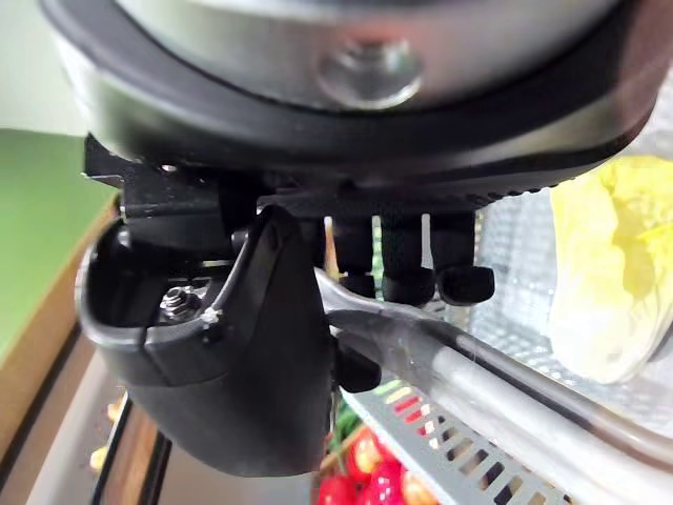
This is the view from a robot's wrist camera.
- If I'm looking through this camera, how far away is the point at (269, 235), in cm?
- Depth: 6.3cm.
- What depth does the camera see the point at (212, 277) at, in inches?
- Around 2.4in.
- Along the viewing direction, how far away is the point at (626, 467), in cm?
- I'd say 5.6cm.
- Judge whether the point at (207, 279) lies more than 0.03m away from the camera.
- yes
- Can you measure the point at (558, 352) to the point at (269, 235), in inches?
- That's roughly 10.6in.
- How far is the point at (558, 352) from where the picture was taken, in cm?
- It's roughly 24.6cm from the lens.
